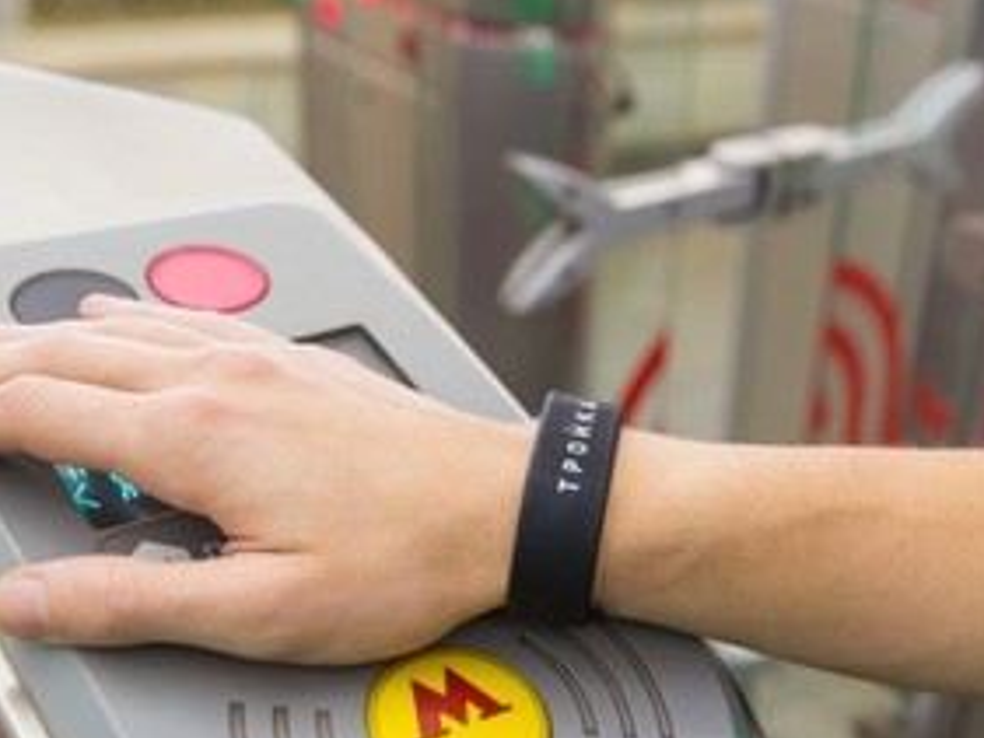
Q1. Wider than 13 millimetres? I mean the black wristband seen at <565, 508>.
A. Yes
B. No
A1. A

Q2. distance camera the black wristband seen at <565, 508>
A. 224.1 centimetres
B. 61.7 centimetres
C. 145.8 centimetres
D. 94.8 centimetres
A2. B

